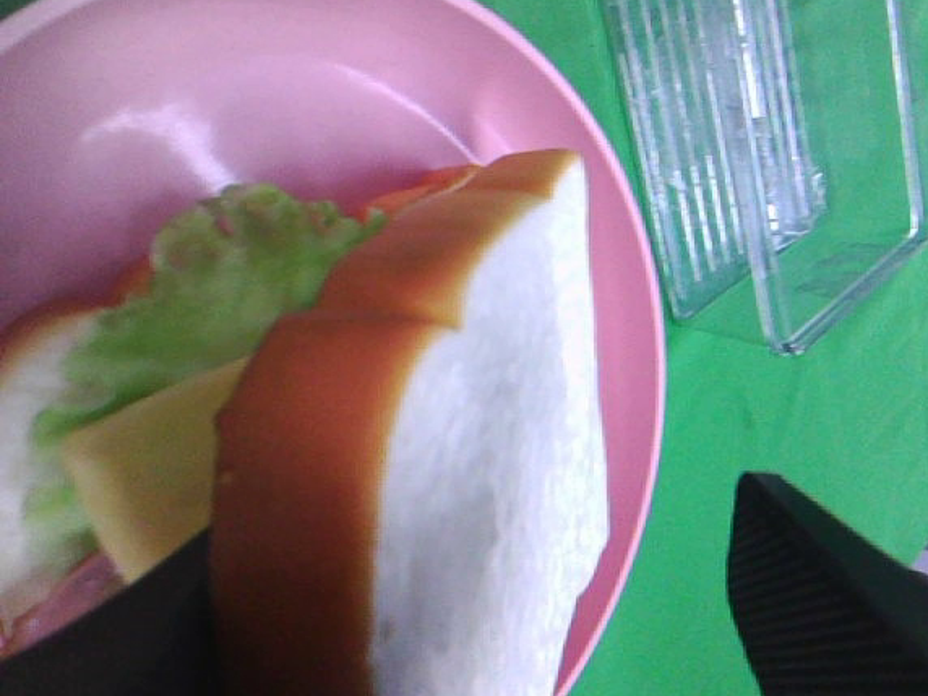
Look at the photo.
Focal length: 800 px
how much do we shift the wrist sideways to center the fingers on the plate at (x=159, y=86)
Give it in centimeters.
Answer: 7cm left
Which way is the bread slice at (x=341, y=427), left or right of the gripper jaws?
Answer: left
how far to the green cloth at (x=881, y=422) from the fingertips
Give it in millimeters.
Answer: 377mm
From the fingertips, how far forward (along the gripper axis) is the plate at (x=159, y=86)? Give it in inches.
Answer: 3in
